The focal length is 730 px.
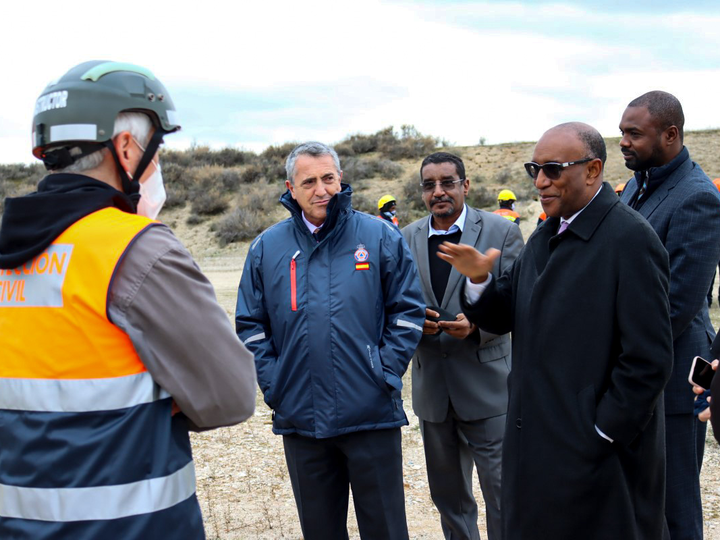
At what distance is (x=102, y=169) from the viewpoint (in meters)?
2.25

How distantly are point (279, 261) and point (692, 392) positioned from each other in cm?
227

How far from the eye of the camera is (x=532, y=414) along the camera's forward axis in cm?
319

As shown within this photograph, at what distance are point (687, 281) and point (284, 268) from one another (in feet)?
6.84

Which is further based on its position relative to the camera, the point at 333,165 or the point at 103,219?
the point at 333,165

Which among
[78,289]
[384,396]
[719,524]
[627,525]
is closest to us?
[78,289]

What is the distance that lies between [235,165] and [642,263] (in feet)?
120

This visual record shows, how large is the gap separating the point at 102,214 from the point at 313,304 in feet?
6.13

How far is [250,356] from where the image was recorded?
2.24 m

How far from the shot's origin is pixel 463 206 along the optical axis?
4.96 meters

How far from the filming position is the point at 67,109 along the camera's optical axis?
217 cm

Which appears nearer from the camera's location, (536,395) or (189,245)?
(536,395)

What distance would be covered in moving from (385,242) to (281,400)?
3.39 ft

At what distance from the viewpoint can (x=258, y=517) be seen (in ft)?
18.2

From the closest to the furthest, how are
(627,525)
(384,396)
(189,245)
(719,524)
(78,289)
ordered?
(78,289) → (627,525) → (384,396) → (719,524) → (189,245)

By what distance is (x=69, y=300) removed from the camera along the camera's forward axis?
80.1 inches

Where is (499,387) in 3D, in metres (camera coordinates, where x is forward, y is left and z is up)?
(4.59, -0.87, -0.74)

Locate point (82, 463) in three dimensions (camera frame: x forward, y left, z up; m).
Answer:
(2.02, 0.77, -0.54)

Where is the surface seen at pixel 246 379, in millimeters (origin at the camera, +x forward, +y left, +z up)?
(2206, 344, -330)

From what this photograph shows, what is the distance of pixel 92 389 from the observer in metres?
2.02

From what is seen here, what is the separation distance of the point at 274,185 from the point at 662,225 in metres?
30.2

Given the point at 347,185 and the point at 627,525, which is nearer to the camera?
the point at 627,525

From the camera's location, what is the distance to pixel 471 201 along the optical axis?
105 feet
